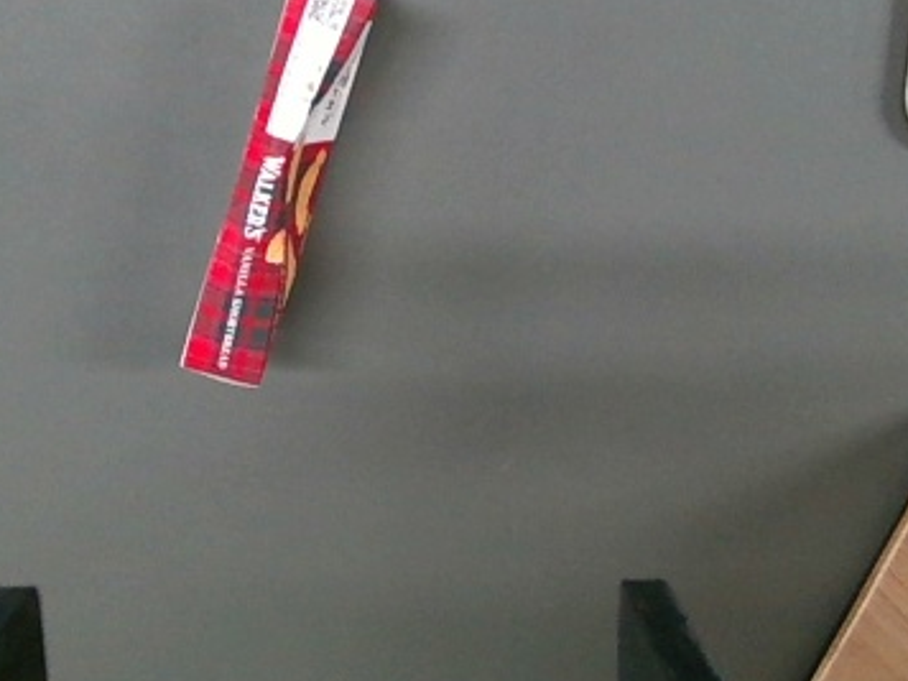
Operator: Is the gripper lined up with the QR code at (330, 6) to within 2 in? Write 1 for yes and 0 for no.
Robot: 0
Operator: how much further forward from fingertips to the QR code at (330, 6)
(in inches) Number only.
Robot: 12.2
